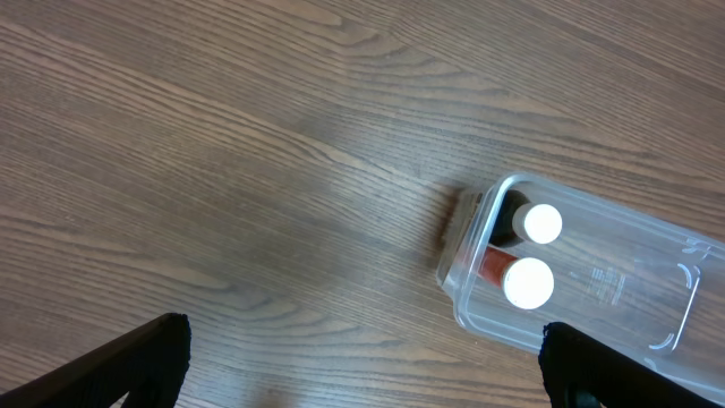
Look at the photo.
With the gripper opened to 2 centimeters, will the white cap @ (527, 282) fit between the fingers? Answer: nope
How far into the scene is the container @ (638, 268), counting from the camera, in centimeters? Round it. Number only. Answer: 41
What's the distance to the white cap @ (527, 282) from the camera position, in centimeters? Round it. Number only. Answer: 24
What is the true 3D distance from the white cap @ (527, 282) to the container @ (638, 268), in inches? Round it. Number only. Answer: 10
